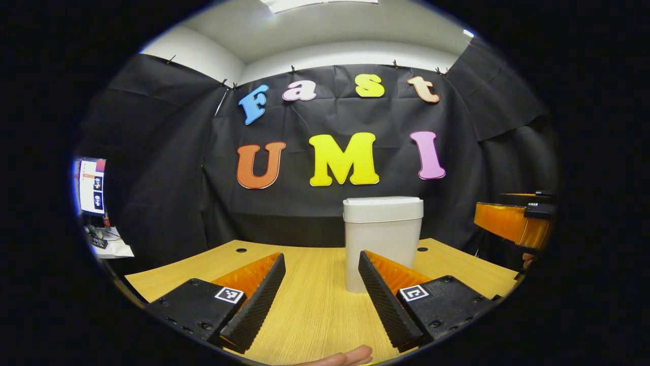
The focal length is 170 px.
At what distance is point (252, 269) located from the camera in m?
0.104

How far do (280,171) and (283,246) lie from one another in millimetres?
423

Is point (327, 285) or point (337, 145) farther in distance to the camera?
point (337, 145)

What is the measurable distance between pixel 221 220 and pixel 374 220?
0.861 metres

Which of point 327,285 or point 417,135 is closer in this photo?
point 327,285

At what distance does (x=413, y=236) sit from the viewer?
297mm

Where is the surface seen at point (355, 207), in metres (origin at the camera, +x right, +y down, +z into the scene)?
(0.066, 0.044, 0.323)

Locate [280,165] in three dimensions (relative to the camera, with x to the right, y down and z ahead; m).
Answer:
(-0.220, -0.129, 0.810)

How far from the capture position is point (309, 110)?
0.818m

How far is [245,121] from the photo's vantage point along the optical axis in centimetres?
84.6

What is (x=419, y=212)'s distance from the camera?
297mm

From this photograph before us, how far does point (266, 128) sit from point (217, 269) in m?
0.823

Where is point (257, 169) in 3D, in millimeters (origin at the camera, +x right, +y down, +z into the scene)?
(-350, -115, 813)

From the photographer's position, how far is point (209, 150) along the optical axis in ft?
2.640

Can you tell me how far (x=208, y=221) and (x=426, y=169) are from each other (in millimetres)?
1246

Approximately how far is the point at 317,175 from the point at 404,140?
0.501 m

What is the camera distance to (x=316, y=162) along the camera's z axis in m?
0.793

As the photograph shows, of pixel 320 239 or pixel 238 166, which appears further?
pixel 238 166

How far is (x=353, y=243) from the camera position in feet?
1.062

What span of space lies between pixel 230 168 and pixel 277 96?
583 millimetres

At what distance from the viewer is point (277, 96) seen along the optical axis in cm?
84.7
